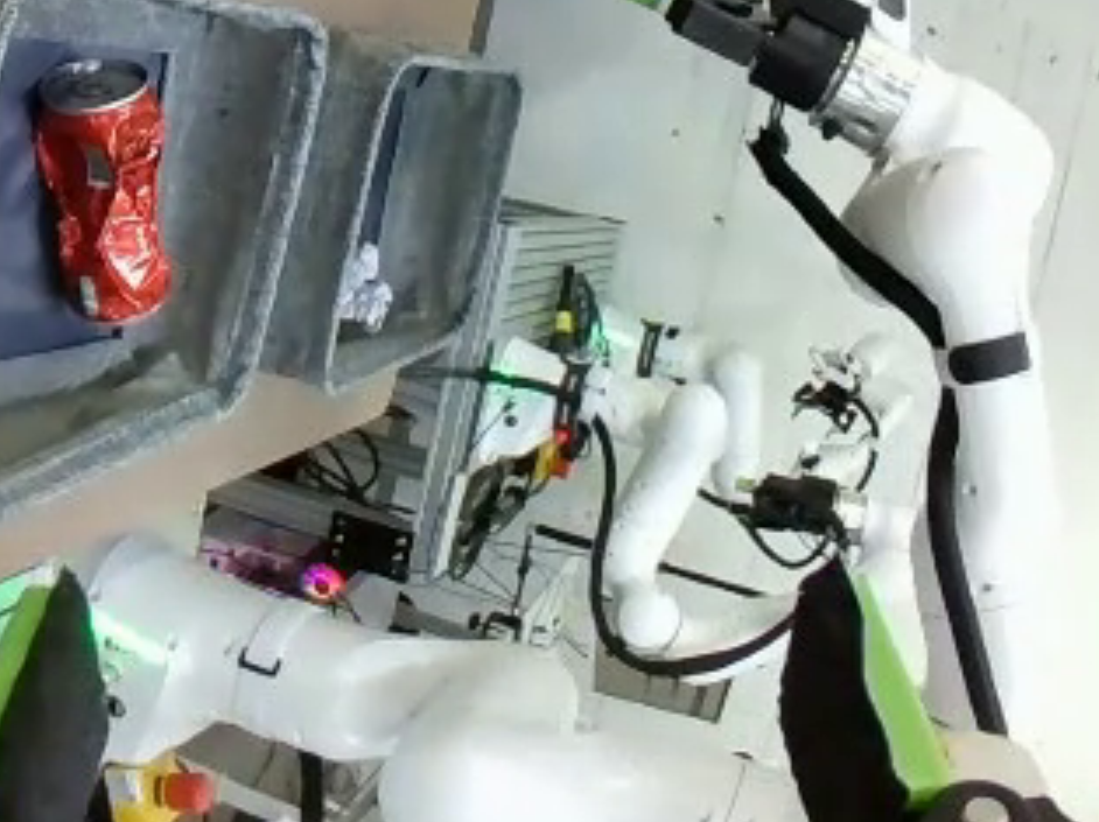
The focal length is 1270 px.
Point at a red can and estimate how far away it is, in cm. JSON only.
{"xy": [99, 131], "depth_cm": 55.4}
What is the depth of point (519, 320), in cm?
218.3
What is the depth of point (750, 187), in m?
3.522
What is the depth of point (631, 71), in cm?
362.8
